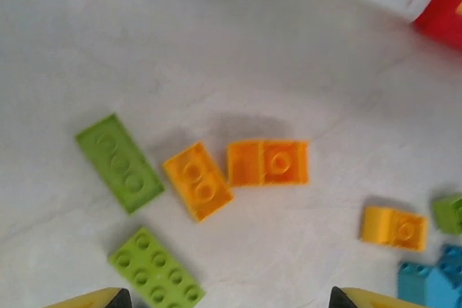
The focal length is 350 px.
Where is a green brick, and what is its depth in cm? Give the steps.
Location: (106, 145)
Opposite edges: (93, 125), (147, 201)
Apparent span = sqrt((147 - 93)**2 + (201 - 125)**2) = 93 px
True span ~ 6.2 cm
Distance = focal length * true span / apparent span = 350 * 6.2 / 93 = 23.3 cm
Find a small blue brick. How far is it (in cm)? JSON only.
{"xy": [422, 285], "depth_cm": 29.2}
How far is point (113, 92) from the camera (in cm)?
24.8
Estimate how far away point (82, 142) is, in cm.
22.7
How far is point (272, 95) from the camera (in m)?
0.288
